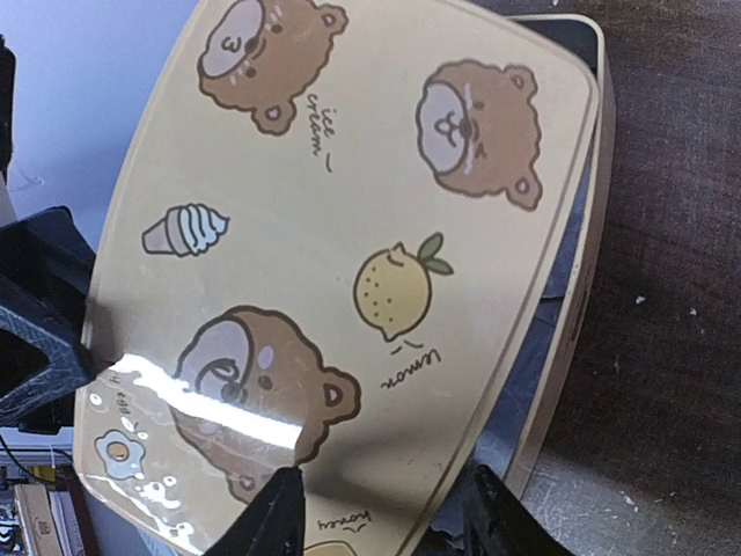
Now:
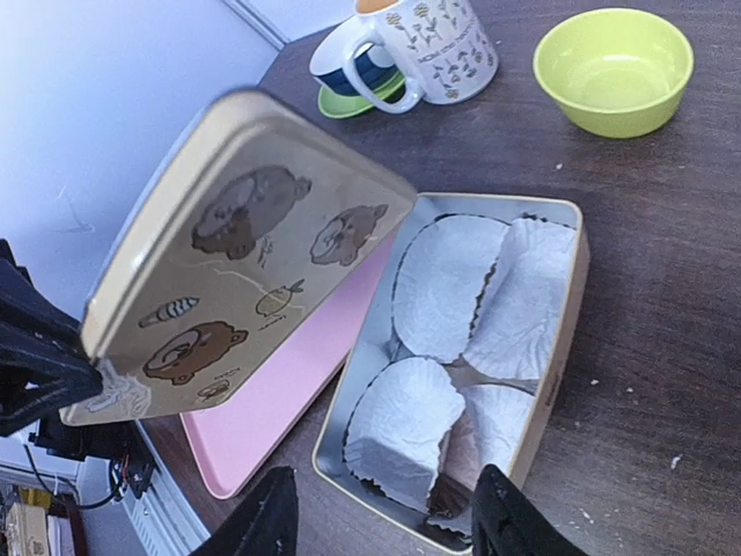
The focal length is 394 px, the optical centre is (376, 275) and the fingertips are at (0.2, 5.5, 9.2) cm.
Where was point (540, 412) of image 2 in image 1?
[562, 354]
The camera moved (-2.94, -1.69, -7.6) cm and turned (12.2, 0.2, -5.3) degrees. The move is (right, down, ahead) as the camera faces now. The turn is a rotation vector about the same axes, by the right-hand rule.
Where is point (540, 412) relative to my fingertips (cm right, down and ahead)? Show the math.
In image 1: (562, 354)
Lens distortion: too large to triangulate
Estimated depth ≈ 17.3 cm
Right of the camera ≈ 8.0 cm
Down from the camera ≈ 6.7 cm
Offset = (right, down, depth) − fingertips = (8.0, 6.7, 17.3) − (0.2, 5.5, 9.2) = (7.8, 1.2, 8.1) cm
Is that point where the fingertips would close? no
